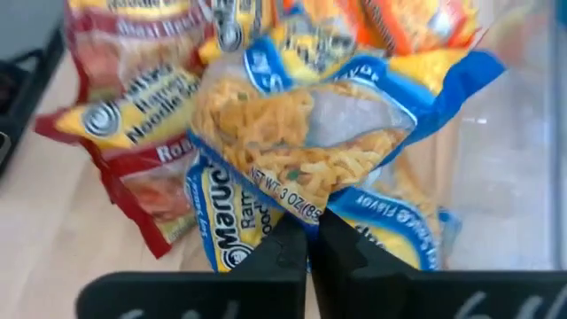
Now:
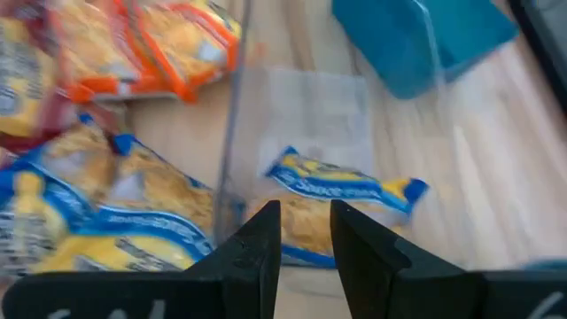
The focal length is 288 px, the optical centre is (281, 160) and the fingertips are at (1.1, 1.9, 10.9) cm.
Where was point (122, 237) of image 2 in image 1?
[364, 226]
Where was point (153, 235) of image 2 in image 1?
[395, 230]
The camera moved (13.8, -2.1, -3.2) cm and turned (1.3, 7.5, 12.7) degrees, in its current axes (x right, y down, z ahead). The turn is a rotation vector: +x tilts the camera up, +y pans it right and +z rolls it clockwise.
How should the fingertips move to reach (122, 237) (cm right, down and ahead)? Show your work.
In image 1: (364, 226)
Lens distortion: small
Corrected for the turn = (364, 226) rotated by (-1.3, -7.5, -12.7) degrees = (338, 215)
Disparity in x = 338 - 122 = 216 px
Pixels from centre = 338 - 281 = 57 px
Depth = (focal length · move right - pixels from centre · move ahead) / disparity = (288 · 13.8 - 57 · (-3.2)) / 216 = (3974.4 - (-182.4)) / 216 = 4156.8 / 216 = 19.2 cm
Right of the camera = (x - centre x) · depth / focal length = (122 - 281) · 19.2 / 288 = -10.6 cm
Down from the camera = (y - centre y) · depth / focal length = (237 - 160) · 19.2 / 288 = 5.1 cm
From the fingertips = (right, down, depth) - fingertips = (-10.6, 5.1, 19.2) - (1.1, 1.9, 10.9) = (-11.7, 3.2, 8.3) cm
Would closing now pinch that exact spot? no
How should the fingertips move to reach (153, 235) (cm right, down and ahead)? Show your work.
In image 1: (395, 230)
Lens distortion: small
Corrected for the turn = (395, 230) rotated by (-1.3, -7.5, -12.7) degrees = (367, 212)
Disparity in x = 367 - 153 = 214 px
Pixels from centre = 367 - 281 = 86 px
Depth = (focal length · move right - pixels from centre · move ahead) / disparity = (288 · 13.8 - 86 · (-3.2)) / 214 = (3974.4 - (-275.2)) / 214 = 4249.6 / 214 = 19.9 cm
Right of the camera = (x - centre x) · depth / focal length = (153 - 281) · 19.9 / 288 = -8.8 cm
Down from the camera = (y - centre y) · depth / focal length = (235 - 160) · 19.9 / 288 = 5.2 cm
From the fingertips = (right, down, depth) - fingertips = (-8.8, 5.2, 19.9) - (1.1, 1.9, 10.9) = (-9.9, 3.3, 9.0) cm
Would closing now pinch that exact spot? no
